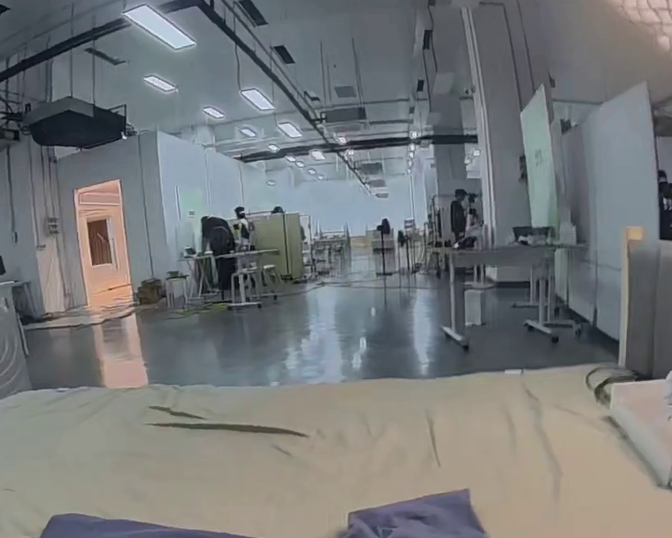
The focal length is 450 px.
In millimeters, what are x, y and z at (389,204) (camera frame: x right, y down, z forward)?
(826, -1018, 7028)

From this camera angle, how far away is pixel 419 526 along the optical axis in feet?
1.647

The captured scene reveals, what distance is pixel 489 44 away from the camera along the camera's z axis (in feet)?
18.741

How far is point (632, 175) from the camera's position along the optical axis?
259.0 centimetres

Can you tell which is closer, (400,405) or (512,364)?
(400,405)

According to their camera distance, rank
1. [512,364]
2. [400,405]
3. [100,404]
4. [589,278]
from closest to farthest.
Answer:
[400,405] < [100,404] < [512,364] < [589,278]

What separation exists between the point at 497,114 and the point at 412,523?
6.162 m

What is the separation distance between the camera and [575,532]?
46.7cm

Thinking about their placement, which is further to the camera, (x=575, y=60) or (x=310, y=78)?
(x=310, y=78)

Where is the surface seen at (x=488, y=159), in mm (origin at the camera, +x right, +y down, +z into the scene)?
(2031, -1520, 5834)

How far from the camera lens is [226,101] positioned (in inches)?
288.03

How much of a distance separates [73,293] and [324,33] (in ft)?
19.571

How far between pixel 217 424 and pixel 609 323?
3.167 meters

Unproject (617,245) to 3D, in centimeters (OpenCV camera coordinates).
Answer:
(203.5, -25.4, 291.5)

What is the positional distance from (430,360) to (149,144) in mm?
5932

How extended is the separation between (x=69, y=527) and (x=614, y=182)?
355.8 centimetres

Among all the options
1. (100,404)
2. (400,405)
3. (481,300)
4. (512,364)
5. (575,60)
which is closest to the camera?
(400,405)

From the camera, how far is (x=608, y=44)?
212.51 inches

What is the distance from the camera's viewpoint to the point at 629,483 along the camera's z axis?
552mm

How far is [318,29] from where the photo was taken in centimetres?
678.0

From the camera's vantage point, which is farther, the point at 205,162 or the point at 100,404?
the point at 205,162

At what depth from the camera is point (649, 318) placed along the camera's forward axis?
959mm

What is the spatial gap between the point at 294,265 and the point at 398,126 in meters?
2.933
